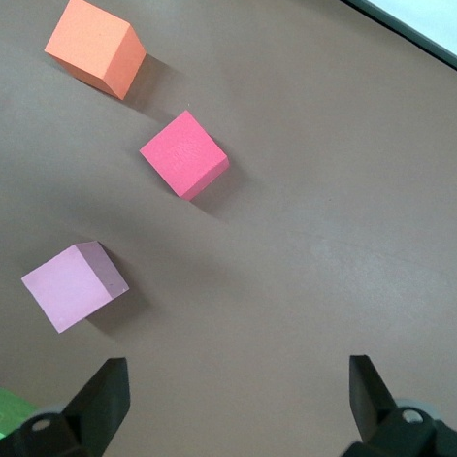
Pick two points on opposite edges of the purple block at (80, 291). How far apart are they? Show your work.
Actual size ≈ 6.2 cm
Opposite edges: (57, 256), (93, 311)
Apparent size = sqrt((93 - 57)^2 + (311 - 256)^2) = 66 px
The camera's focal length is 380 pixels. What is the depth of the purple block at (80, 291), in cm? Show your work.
Distance = focal length * actual size / apparent size = 380 * 6.2 / 66 = 35.7 cm
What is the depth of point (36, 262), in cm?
40.4
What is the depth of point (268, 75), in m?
0.421
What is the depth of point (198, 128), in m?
0.357
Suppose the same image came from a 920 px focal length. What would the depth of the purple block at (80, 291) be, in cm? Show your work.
Distance = focal length * actual size / apparent size = 920 * 6.2 / 66 = 86.4 cm
